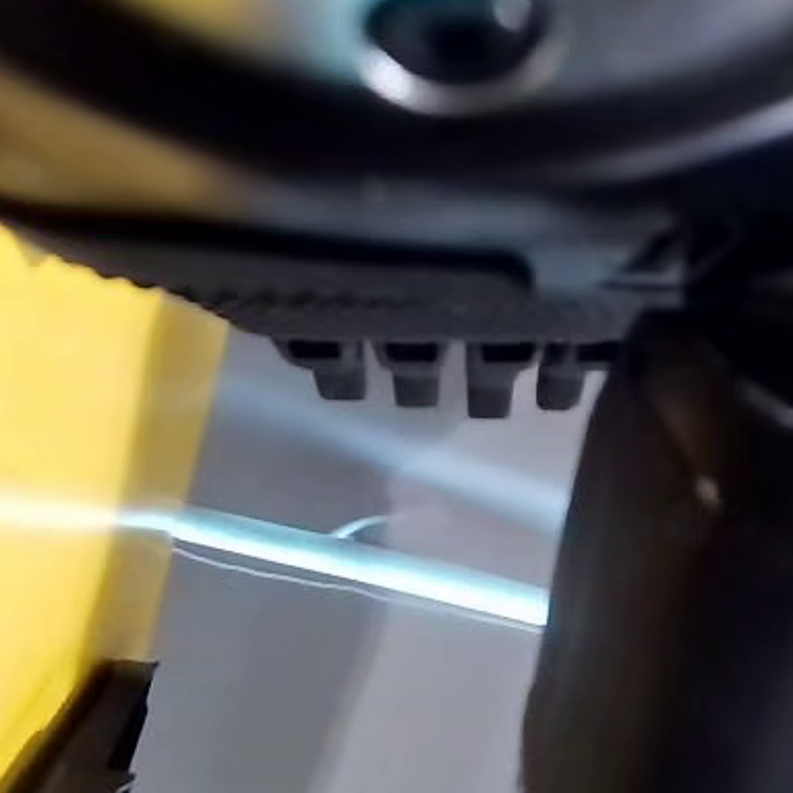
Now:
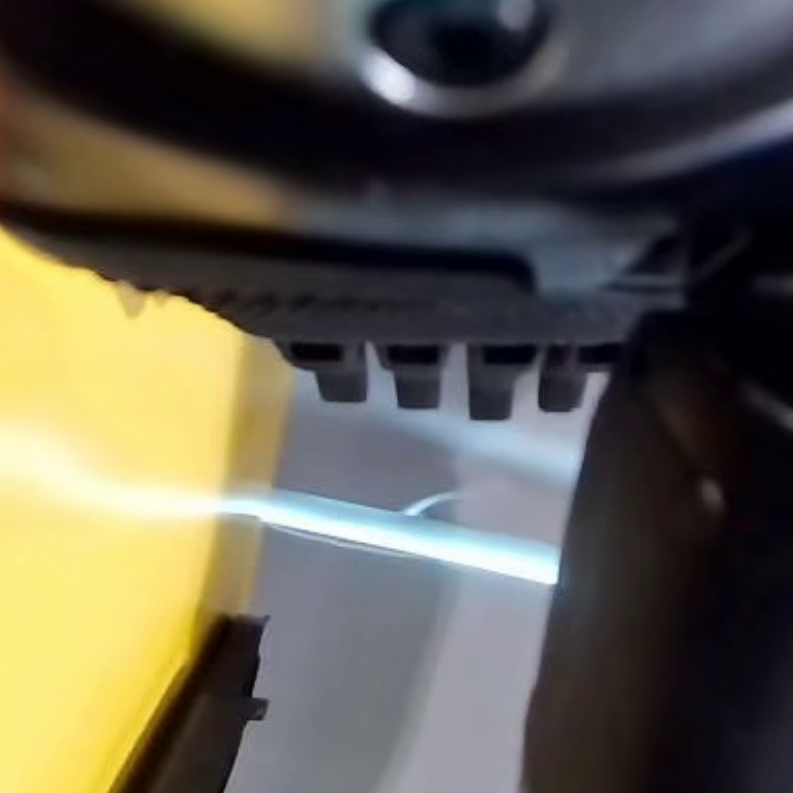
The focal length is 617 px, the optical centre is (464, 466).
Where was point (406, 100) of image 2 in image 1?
moved
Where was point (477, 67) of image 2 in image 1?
on the gripper
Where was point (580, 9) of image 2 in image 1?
on the gripper
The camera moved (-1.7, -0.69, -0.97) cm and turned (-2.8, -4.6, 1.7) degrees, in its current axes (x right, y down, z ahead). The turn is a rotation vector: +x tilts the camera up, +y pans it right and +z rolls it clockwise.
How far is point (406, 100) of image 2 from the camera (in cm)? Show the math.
Same point in image 1: it moved, so can't triangulate
Depth by eye ≈ 4.7 cm
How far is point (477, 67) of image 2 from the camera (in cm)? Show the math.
Same point in image 1: it moves with the camera, so can't triangulate
Depth by eye ≈ 4.5 cm
